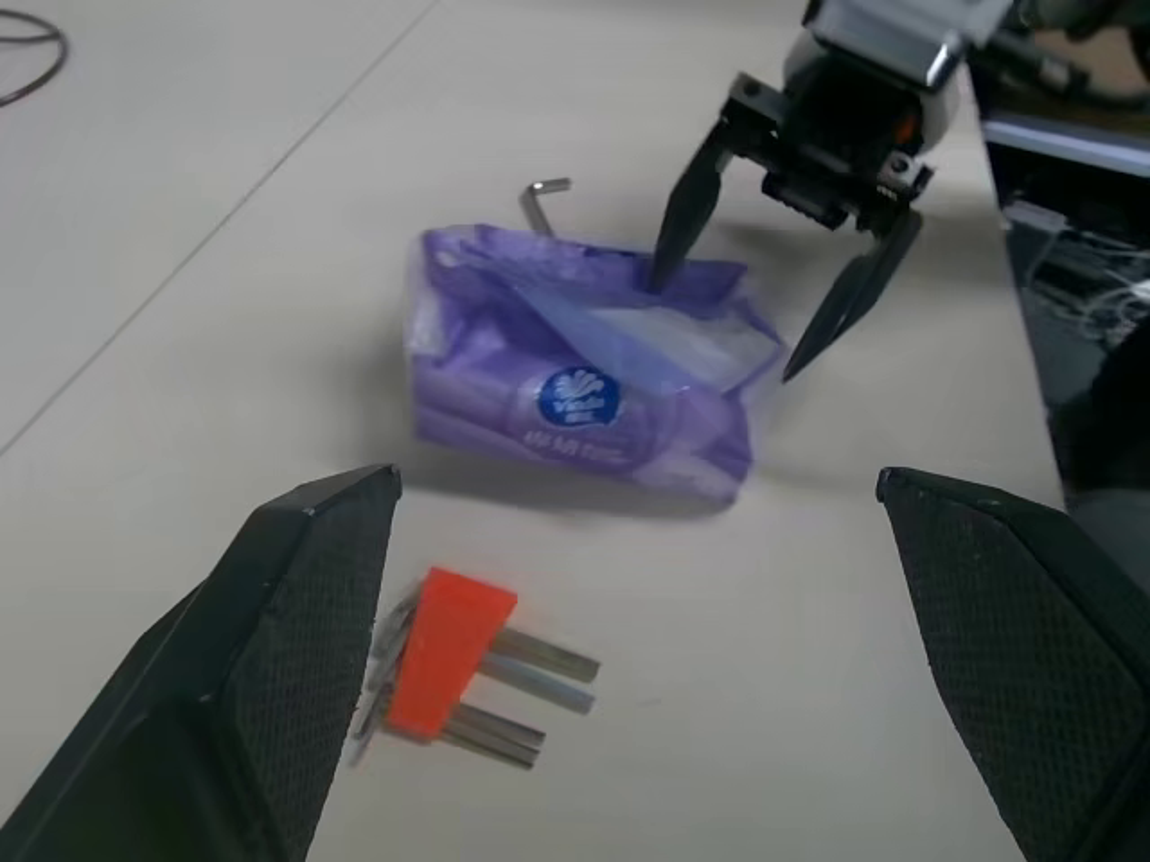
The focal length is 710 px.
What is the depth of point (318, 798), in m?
0.07
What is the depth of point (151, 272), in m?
0.31
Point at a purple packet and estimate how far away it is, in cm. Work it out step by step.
Position in the image: (545, 354)
Endpoints: (406, 332), (770, 388)
Apparent span = √((770 − 406)² + (388 − 332)²) = 368 px
Physical span ≈ 12.3 cm
Depth = focal length × physical span / apparent span = 710 × 12.3 / 368 = 23.7 cm
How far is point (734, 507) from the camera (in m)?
0.25
